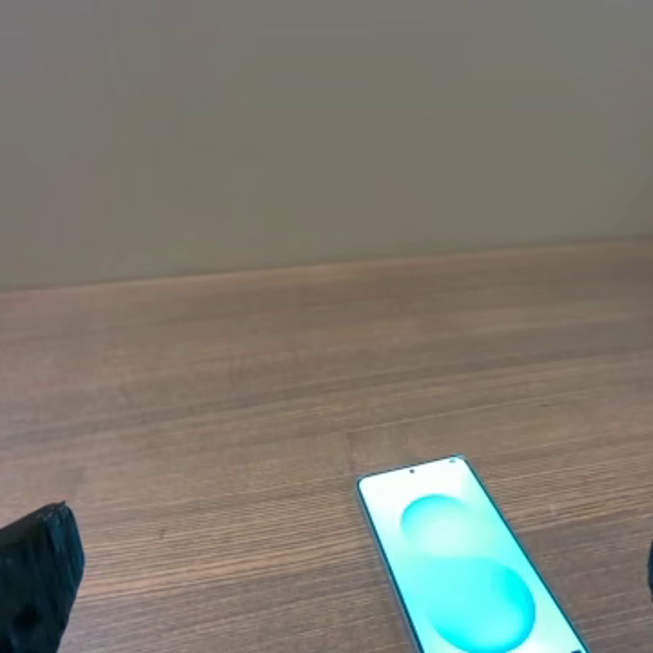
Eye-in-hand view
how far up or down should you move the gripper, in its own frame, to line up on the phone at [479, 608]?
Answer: Down by 161 millimetres
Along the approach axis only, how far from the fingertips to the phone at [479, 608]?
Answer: 114 millimetres
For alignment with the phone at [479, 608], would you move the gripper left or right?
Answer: Right
